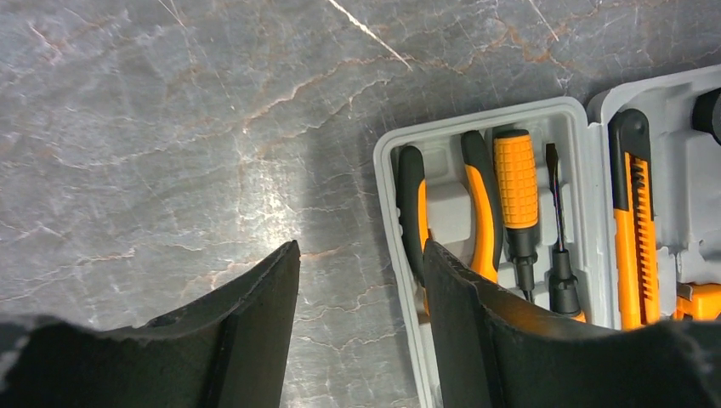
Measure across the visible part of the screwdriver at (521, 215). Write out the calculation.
Real size ≈ 1.9 cm
Opposite edges: (503, 218), (538, 213)
Size in the image = √((538 - 503)² + (218 - 213)²) = 35 px
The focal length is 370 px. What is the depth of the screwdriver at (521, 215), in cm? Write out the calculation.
Distance from the camera = focal length · real size / size in the image = 370 · 1.9 / 35 = 20.1 cm
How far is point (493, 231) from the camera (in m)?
0.21
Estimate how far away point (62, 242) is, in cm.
21.6
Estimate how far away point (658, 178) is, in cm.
22.8
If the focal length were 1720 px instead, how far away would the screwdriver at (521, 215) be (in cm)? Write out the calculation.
Distance from the camera = focal length · real size / size in the image = 1720 · 1.9 / 35 = 93.4 cm
